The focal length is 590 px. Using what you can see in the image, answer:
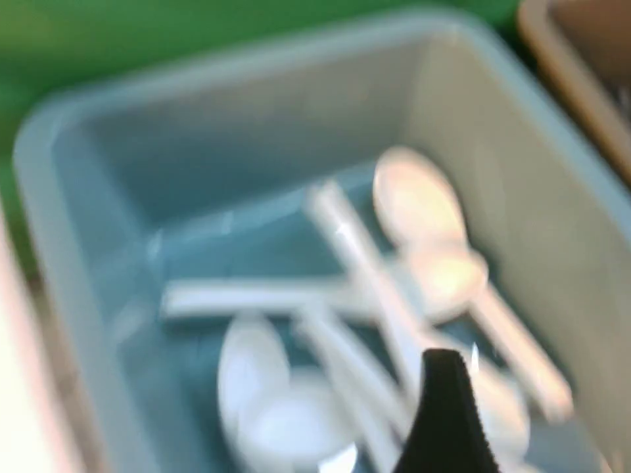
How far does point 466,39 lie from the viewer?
28.9cm

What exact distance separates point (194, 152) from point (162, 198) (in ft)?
0.106

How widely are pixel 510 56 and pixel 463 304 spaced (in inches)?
4.89

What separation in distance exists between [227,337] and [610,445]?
0.186m

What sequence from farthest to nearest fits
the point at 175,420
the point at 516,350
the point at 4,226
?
the point at 516,350 → the point at 175,420 → the point at 4,226

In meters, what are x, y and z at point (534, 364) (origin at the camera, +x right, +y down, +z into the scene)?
(0.105, 0.062, 0.279)

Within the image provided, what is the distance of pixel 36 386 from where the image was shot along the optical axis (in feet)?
0.496

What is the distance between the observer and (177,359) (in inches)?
10.86

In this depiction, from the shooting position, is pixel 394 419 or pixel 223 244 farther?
pixel 223 244

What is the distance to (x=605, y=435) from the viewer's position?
10.79 inches

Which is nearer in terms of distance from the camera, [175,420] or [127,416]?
[127,416]

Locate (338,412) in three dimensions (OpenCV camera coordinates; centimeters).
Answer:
(1.0, 7.9, 26.5)

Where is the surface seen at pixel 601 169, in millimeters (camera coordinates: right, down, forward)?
(125, -29, 254)

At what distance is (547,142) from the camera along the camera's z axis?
262 mm

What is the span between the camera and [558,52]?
29.2 centimetres

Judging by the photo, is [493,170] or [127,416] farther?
[493,170]

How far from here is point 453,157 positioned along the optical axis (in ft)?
1.053

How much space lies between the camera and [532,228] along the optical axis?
0.284 m

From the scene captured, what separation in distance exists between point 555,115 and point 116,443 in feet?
0.734

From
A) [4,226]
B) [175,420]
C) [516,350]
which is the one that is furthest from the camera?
[516,350]

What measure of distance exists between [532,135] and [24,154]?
21.3 cm

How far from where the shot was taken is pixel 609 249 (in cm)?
24.7

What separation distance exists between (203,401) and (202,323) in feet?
0.122
